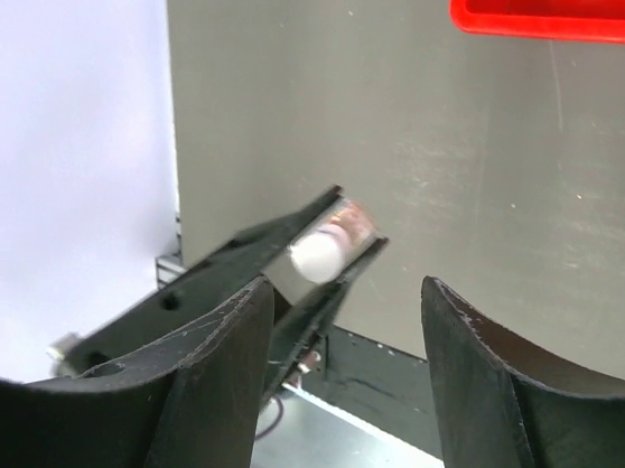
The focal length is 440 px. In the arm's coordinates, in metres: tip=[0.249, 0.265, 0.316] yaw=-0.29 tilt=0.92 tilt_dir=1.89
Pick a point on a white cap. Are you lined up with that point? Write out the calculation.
White cap: at (317, 254)
Where the gripper would land if lowered vertically: (553, 206)
Error right in the image ≈ -0.019 m
Error up in the image ≈ 0.006 m, ignoring height (the point only appears below the landing spot because of the viewpoint)
Image right, in the arm's axes = (cos(yaw), sin(yaw)) = (cos(-0.29), sin(-0.29)) = (0.958, -0.286)
Image up, in the arm's axes = (-sin(yaw), cos(yaw)) = (0.286, 0.958)
Move = error right × image right + error up × image up = -0.019 × (0.958, -0.286) + 0.006 × (0.286, 0.958) = (-0.016, 0.011) m
Target = tip + move = (0.249, 0.265) + (-0.016, 0.011) = (0.233, 0.276) m
Distance to move = √((-0.016)² + 0.011²) = 0.019 m
Lined up (within 0.02 m)? 0.019 < 0.02, so yes
